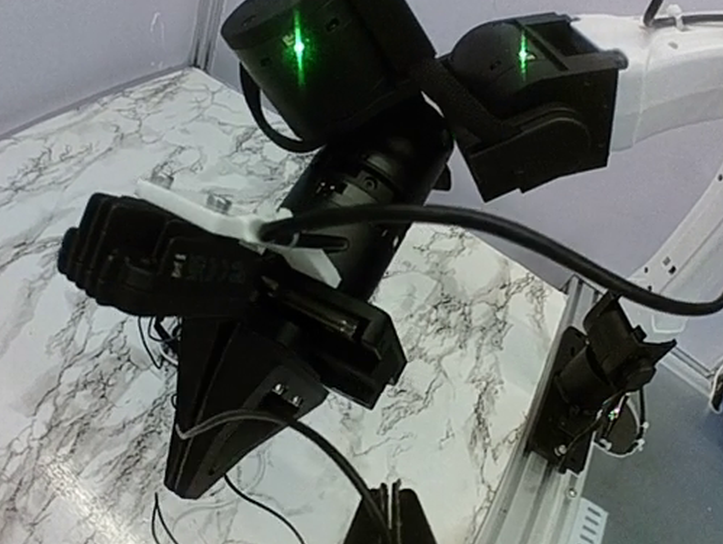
measured distance the spot at pixel (x=90, y=176) to the spot at pixel (x=433, y=409) (cm)	46.3
depth to the spot at pixel (x=497, y=454) (cm)	42.9
the spot at pixel (x=433, y=409) vs the spot at pixel (x=462, y=3) closest	spot at pixel (x=433, y=409)
the spot at pixel (x=190, y=272) compared to the spot at pixel (x=90, y=176), nearer	spot at pixel (x=190, y=272)
range to the spot at pixel (x=461, y=367) (cm)	49.0
range the spot at pixel (x=497, y=454) to the spot at pixel (x=461, y=367) (cm)	10.0
camera-to-spot at pixel (x=683, y=469) distance (cm)	47.3
